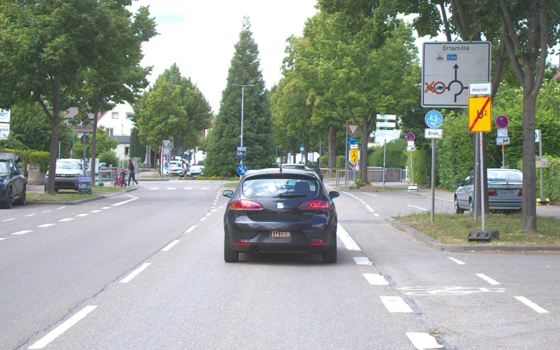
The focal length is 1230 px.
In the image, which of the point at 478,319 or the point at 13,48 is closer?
the point at 478,319

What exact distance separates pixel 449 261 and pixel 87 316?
333 inches

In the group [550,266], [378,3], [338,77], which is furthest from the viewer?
[338,77]

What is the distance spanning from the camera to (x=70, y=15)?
47.1m

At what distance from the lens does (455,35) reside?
101 feet

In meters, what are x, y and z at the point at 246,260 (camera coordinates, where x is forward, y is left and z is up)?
(18.13, 0.50, -1.26)

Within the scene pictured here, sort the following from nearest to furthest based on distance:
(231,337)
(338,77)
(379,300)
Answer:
(231,337)
(379,300)
(338,77)

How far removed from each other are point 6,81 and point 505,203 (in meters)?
22.9

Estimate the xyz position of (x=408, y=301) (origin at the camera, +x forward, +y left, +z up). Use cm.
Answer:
(1372, -144, -140)

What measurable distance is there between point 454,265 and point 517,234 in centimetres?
593

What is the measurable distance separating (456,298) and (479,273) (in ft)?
10.5

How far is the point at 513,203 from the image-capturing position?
3227 cm

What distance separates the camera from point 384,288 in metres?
15.2

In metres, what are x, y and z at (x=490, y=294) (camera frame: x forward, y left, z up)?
(14.51, -2.50, -1.40)

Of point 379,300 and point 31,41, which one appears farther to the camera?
point 31,41

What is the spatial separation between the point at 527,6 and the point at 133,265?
993 cm

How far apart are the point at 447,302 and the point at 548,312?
1361 mm

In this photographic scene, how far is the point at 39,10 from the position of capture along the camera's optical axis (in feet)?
155

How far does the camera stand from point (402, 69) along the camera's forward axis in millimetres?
66862

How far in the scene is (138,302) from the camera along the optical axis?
1335 cm

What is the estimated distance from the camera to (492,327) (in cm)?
1156

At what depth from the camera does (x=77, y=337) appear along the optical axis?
10623 mm

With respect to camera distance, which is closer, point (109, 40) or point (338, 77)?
point (109, 40)
